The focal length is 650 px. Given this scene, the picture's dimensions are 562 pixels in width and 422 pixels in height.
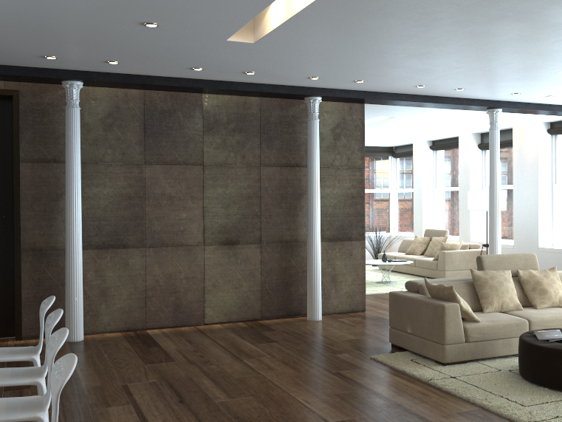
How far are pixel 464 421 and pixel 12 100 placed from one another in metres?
6.05

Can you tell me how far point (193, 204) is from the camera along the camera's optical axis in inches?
323

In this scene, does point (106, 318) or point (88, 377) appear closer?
point (88, 377)

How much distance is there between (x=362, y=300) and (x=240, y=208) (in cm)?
219

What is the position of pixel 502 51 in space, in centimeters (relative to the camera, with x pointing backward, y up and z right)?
(-629, 156, 217)

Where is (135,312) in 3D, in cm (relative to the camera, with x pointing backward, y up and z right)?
(-798, -122, -174)

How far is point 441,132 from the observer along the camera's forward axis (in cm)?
1375

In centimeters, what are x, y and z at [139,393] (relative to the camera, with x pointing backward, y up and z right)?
(-536, -147, -114)

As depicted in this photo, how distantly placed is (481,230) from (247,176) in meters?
7.32

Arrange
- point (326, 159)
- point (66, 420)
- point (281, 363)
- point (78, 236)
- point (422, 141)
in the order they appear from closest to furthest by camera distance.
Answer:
1. point (66, 420)
2. point (281, 363)
3. point (78, 236)
4. point (326, 159)
5. point (422, 141)

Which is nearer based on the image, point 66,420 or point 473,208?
point 66,420

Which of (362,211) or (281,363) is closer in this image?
(281,363)

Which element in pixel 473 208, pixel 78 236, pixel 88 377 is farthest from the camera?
pixel 473 208

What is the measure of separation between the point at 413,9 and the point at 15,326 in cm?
551

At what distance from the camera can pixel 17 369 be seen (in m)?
4.43

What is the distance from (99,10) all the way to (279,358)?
357 centimetres

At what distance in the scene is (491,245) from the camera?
9.57 meters

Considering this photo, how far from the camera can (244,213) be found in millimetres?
8456

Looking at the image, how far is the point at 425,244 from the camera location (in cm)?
1379

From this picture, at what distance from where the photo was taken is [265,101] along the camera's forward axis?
8544 mm

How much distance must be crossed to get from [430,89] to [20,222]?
5264 mm

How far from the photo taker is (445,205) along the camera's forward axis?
1523 centimetres

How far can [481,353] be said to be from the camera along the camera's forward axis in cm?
609
